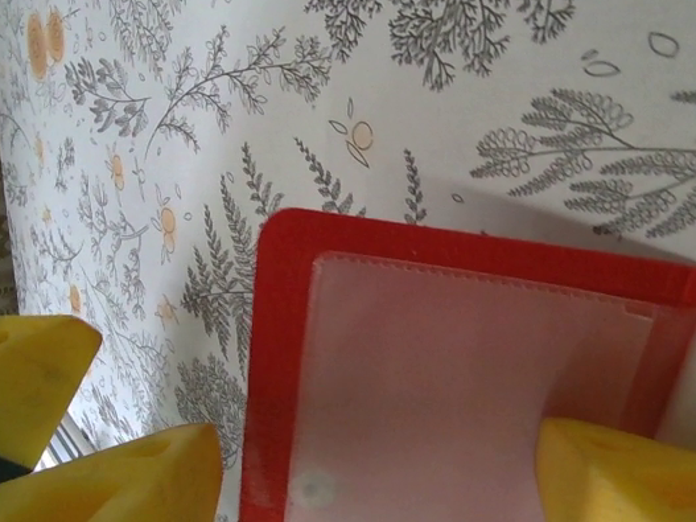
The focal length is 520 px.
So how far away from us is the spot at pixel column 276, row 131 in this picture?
About 6 in
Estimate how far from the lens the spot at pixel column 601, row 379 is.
About 3 in
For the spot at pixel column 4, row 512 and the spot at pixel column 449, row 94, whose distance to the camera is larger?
The spot at pixel column 449, row 94
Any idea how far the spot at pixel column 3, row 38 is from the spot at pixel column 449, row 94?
About 16 in
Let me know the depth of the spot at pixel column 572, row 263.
About 3 in
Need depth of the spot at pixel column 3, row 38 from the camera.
About 15 in
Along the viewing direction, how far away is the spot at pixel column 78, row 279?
About 13 in
